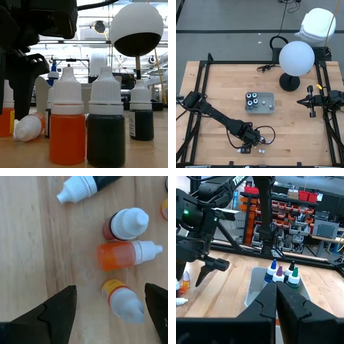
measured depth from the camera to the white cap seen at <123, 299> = 86 millimetres.
